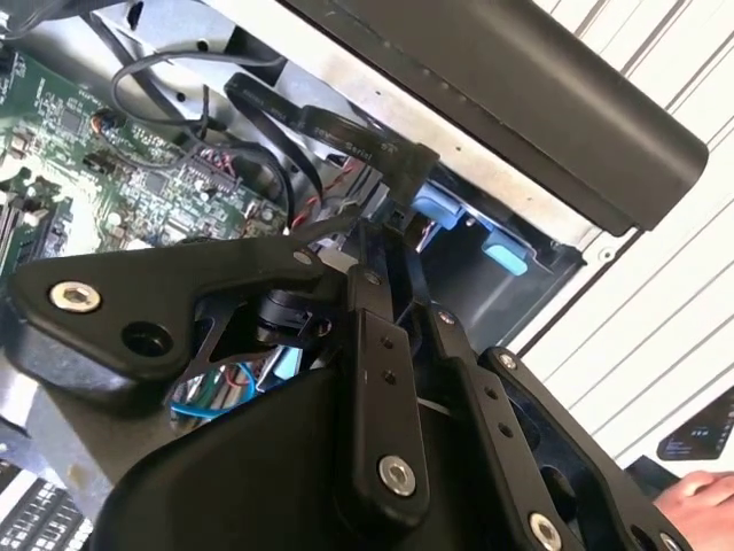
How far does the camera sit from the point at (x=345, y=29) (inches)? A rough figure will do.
About 5 inches from the camera.
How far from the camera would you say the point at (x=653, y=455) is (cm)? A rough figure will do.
57 centimetres.
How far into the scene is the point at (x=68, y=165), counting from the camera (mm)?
About 292 millimetres.
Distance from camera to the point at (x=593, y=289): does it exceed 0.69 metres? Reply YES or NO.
NO
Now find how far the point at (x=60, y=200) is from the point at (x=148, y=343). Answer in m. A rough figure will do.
It's about 0.29 metres.
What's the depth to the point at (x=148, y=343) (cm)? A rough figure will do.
Roughly 7 centimetres from the viewpoint.
